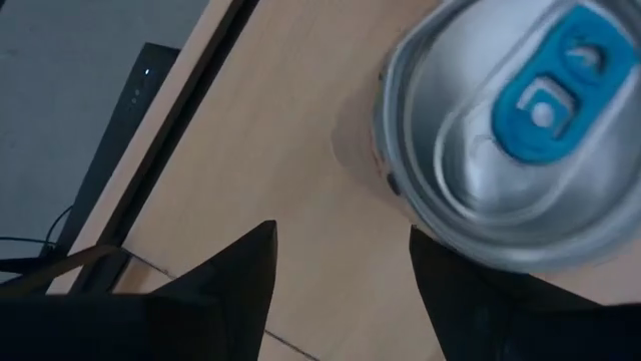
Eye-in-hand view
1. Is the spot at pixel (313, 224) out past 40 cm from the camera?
No
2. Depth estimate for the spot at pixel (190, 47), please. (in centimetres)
20.7 cm
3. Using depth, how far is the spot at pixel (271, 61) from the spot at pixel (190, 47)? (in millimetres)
68 mm
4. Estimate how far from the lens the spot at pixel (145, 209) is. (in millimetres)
182 mm
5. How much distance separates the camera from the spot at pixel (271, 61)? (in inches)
6.9 in
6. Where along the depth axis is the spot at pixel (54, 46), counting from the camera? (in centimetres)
101.6 cm
